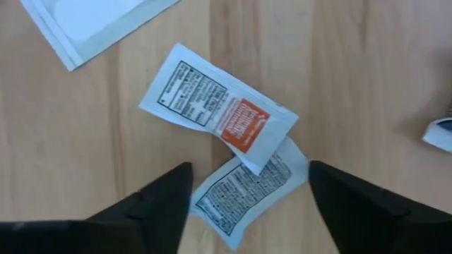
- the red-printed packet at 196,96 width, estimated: 2.8 cm.
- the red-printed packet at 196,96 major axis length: 6.4 cm.
